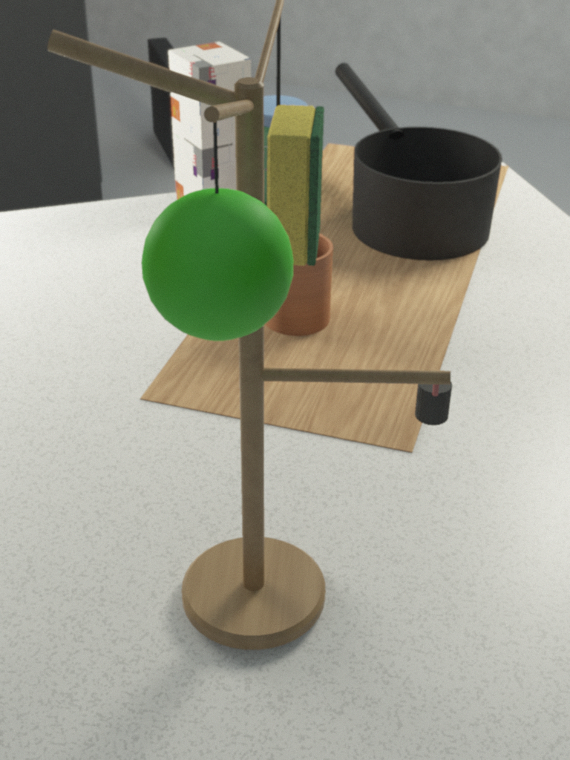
- The pot at (416, 205) further away than the sponge at (297, 176)? Yes or no?
- Yes.
- Out of the ball at (217, 264) and the cap at (433, 404), which one is the farther away? Tell me briefly.
- The cap, it's more distant.
- is the spot at pixel (404, 150) closer than 300 cm to the camera
Yes or no?
- Yes.
- Tell me: the spot at pixel (404, 119) or the spot at pixel (258, 720), which is nearer the camera? Tell me briefly.
- The spot at pixel (258, 720), I think.
- How far away does the spot at pixel (473, 156) sit from the point where this was shot, in centimeters? A rough figure will do. Tell me briefly.
- About 124 cm.
- how far away is the spot at pixel (191, 225) from the camera in this shot
Measure in centimeters. A rough figure will do. Tell me briefly.
- I'd estimate 42 cm.
- need distance the spot at pixel (346, 593) to the ball at (217, 264)
Measure in centimeters. A rough figure will do. Tell me briefly.
- I'd say 39 cm.
